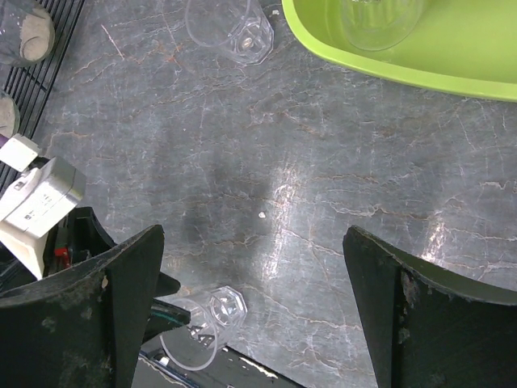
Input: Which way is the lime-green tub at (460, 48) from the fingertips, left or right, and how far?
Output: Right: 16.3 centimetres.
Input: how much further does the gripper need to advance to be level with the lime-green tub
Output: 15.9 centimetres.
